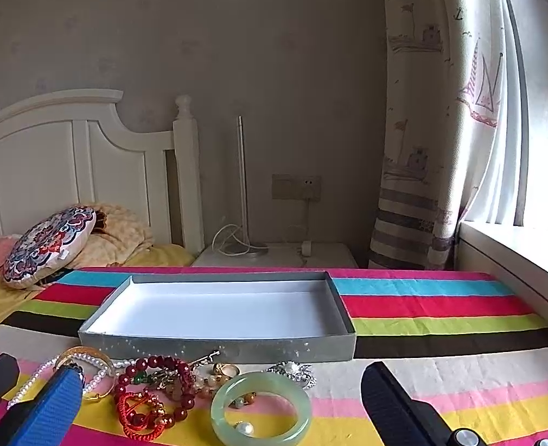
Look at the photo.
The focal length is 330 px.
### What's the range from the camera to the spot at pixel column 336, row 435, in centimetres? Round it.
22 cm.

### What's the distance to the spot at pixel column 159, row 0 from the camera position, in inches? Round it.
42 in.

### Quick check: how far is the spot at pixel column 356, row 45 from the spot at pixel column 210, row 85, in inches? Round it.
22 in.

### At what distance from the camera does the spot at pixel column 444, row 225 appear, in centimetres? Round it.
66 cm.

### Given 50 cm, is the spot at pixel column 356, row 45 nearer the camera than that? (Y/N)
N.

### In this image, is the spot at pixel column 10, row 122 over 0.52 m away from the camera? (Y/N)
Y.

